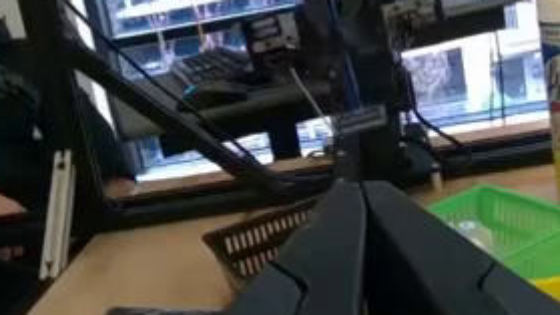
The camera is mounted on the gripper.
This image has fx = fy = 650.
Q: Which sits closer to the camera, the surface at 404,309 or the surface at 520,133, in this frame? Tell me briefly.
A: Pretty sure it's the surface at 404,309.
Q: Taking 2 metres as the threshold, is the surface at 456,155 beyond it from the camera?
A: No
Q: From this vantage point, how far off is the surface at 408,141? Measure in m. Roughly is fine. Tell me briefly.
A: I'd say 0.77 metres.
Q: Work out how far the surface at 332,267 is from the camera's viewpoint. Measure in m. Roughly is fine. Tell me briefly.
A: 0.07 metres, roughly.
